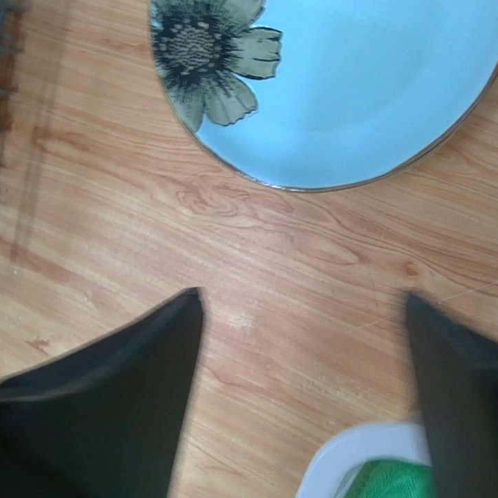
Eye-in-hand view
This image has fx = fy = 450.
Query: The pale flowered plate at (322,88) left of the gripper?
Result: no
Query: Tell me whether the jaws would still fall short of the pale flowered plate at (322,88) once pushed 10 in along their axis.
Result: no
